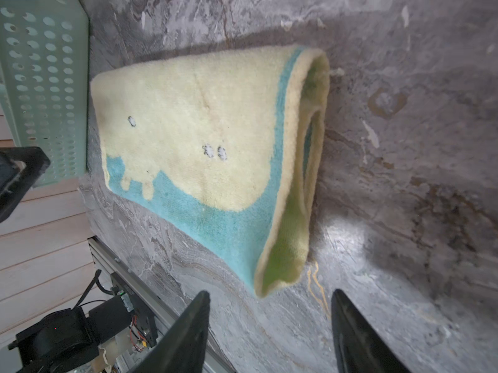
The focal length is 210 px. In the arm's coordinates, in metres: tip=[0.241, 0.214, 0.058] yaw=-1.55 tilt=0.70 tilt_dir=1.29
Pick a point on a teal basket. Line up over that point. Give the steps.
Teal basket: at (38, 31)
Where the gripper would land: (301, 266)
Error right in the picture ≈ -0.323 m
Error up in the picture ≈ 0.166 m
Picture right, in the arm's axes = (cos(yaw), sin(yaw)) = (cos(-1.55), sin(-1.55)) = (0.021, -1.000)
Picture up, in the arm's axes = (-sin(yaw), cos(yaw)) = (1.000, 0.021)
Move = error right * picture right + error up * picture up = -0.323 * (0.021, -1.000) + 0.166 * (1.000, 0.021) = (0.159, 0.326) m
New position = tip + move = (0.241, 0.214) + (0.159, 0.326) = (0.400, 0.540) m
Length of the move = sqrt(0.159^2 + 0.326^2) = 0.363 m
Lined up before the move (within 0.02 m)? 0.363 >= 0.02, so no
